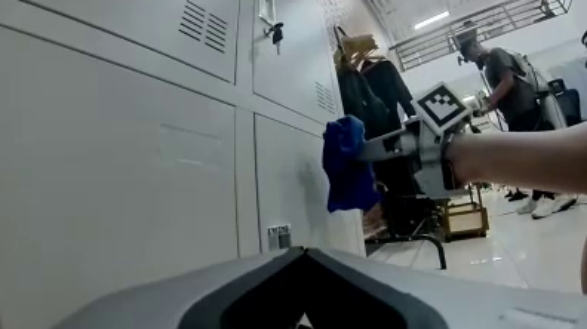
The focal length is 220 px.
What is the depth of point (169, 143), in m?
0.190
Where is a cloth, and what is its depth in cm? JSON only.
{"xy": [350, 178], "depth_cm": 33.6}
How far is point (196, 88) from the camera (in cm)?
22.9
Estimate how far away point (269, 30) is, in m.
0.377
